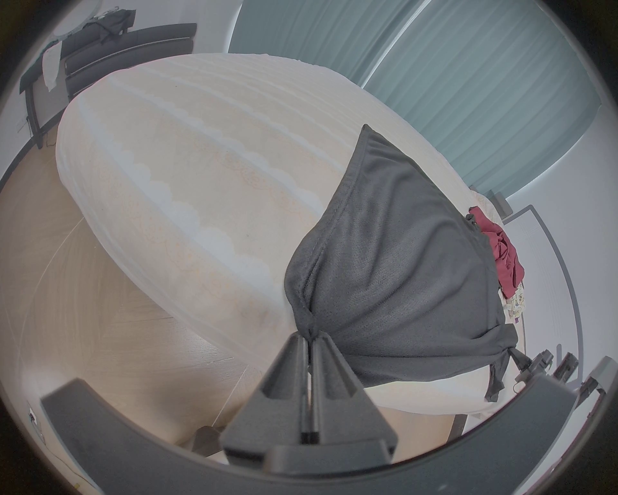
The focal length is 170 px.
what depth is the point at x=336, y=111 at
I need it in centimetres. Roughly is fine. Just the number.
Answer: 29
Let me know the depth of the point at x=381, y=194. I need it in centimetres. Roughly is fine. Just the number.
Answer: 18
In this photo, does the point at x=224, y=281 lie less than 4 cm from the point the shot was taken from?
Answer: no
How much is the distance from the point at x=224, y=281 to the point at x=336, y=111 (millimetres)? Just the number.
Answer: 387
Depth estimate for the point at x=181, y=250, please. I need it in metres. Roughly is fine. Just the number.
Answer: 0.09
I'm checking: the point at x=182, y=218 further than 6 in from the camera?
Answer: no
